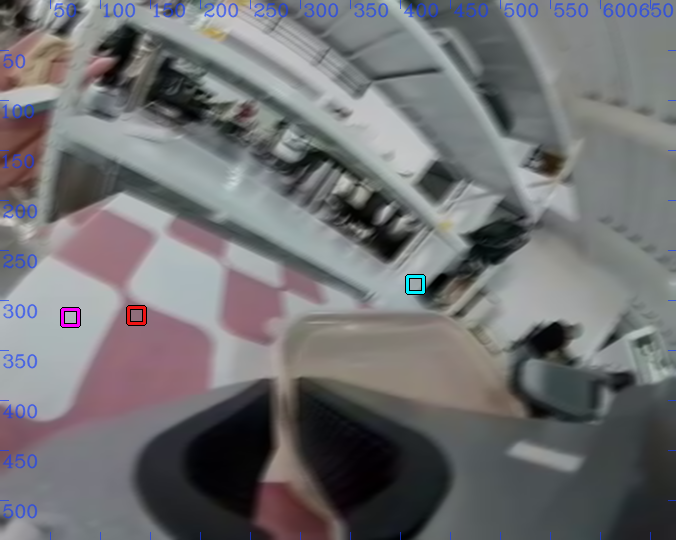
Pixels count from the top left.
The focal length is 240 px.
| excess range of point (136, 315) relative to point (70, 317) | 3.6 centimetres. |
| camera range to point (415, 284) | 197.3 centimetres. |
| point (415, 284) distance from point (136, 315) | 200.2 centimetres. |
